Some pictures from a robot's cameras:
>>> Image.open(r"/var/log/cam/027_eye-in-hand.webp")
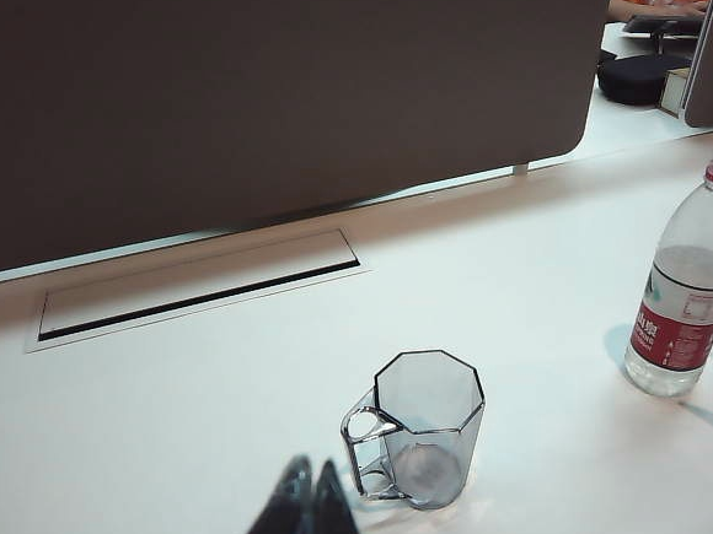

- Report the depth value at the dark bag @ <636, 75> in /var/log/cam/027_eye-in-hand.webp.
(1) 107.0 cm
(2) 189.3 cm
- 1
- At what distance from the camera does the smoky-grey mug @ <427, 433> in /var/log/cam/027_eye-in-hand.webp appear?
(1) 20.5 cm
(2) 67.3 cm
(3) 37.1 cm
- 3
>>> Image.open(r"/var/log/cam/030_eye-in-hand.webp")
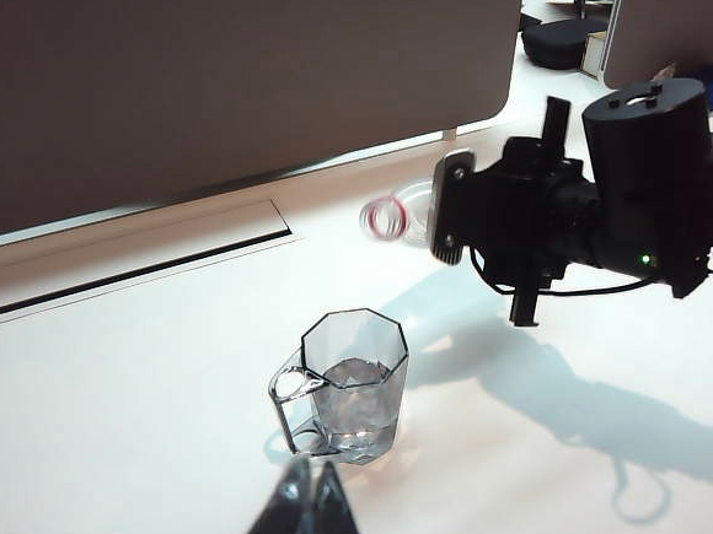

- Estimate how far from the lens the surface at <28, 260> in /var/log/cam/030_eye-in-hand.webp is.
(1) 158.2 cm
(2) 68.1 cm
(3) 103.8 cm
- 2
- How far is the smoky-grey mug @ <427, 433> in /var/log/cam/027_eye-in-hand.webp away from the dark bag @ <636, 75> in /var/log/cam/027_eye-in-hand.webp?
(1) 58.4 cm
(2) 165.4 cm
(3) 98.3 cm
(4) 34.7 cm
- 3
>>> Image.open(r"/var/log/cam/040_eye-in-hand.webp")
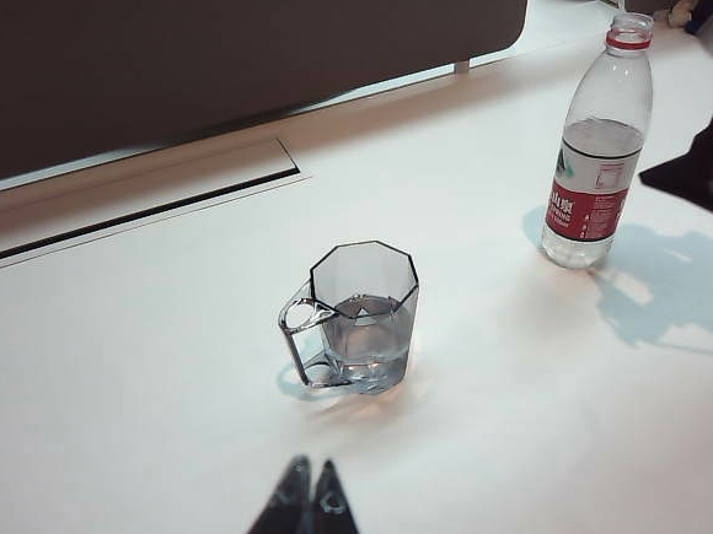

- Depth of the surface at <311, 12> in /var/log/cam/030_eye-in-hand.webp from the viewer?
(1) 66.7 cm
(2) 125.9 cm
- 1
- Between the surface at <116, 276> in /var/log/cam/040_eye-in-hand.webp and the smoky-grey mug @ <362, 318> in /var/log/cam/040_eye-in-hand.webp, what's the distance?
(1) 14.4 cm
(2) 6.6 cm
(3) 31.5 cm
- 3
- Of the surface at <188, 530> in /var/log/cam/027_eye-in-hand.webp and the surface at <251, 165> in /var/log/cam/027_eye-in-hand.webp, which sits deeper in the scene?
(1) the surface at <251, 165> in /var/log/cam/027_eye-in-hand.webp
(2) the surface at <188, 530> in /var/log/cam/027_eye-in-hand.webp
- 1
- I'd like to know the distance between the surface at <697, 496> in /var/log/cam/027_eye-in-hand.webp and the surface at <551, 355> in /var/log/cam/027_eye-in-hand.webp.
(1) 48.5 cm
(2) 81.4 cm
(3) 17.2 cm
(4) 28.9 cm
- 3
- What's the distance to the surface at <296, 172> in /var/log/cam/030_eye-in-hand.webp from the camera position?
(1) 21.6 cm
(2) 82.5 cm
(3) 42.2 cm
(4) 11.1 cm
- 2
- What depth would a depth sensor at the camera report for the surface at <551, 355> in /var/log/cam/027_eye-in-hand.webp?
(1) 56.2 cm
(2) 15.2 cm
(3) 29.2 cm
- 1
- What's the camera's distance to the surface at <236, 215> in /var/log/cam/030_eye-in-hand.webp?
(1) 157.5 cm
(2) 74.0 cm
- 2
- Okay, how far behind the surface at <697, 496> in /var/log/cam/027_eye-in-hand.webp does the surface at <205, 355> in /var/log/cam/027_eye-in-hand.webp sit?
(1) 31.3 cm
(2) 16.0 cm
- 2
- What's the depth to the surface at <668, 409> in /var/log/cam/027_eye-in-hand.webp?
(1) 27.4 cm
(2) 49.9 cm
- 2
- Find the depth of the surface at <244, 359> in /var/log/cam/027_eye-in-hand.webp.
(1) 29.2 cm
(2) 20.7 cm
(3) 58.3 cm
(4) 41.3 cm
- 3
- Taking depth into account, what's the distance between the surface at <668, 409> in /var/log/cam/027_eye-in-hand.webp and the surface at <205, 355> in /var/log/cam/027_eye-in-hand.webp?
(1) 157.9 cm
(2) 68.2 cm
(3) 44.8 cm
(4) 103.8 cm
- 3
